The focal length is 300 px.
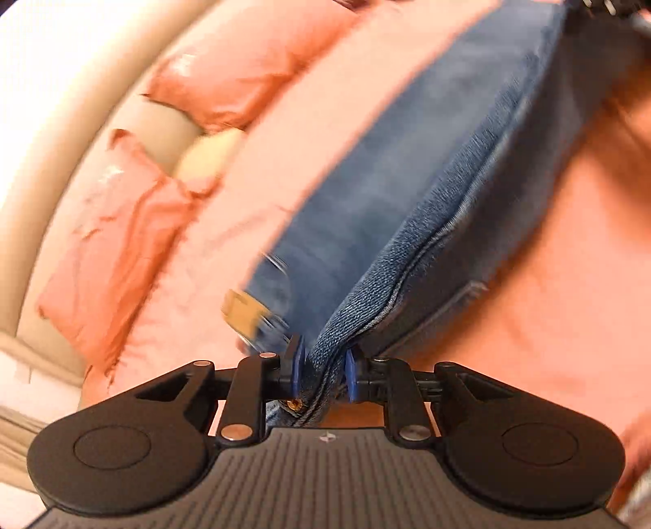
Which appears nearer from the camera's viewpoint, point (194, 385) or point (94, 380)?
point (194, 385)

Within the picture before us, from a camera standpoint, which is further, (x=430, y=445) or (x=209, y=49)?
(x=209, y=49)

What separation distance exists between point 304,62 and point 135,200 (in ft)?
1.983

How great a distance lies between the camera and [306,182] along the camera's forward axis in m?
0.430

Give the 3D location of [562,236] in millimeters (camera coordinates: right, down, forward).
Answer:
(178, -27, 176)

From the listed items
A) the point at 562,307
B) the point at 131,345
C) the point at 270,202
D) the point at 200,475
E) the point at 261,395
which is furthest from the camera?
the point at 131,345

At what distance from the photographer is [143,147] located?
768 mm

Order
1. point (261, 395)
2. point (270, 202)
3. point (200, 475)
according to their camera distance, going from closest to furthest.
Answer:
point (200, 475)
point (261, 395)
point (270, 202)

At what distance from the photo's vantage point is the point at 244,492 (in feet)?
0.138

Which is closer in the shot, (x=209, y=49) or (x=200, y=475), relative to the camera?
(x=200, y=475)

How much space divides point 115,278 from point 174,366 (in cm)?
37.7

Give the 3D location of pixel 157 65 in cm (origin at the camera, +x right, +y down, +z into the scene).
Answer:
(-57.0, -68.7, 70.6)

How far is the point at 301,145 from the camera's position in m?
0.497

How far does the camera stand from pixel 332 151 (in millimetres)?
424

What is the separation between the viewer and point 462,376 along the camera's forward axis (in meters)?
0.085

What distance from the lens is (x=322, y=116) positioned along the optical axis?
19.62 inches

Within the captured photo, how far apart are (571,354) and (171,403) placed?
0.707 ft

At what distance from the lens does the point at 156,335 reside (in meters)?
0.557

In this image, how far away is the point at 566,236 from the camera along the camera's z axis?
173 millimetres

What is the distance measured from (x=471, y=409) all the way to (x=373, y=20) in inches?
36.72

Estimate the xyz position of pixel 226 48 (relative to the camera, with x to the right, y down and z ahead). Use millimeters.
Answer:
(-295, -645, 656)

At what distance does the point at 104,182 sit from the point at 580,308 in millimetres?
985

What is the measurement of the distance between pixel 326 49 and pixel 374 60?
1.111 ft
